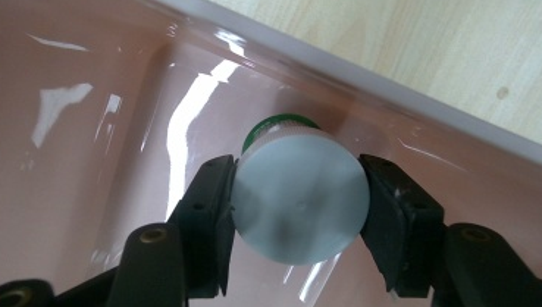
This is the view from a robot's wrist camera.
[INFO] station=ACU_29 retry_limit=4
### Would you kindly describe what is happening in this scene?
Two dark gripper fingers are positioned on either side of a container with a round, pale top. It is seen from above, over a shiny pinkish bin that sits by a light wood-grain surface.

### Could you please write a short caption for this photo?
Gripper holding a round-topped container

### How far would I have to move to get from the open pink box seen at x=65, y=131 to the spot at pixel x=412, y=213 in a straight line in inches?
7.3

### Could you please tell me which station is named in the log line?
The station named in the log line is ACU_29.

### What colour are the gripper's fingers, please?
Black

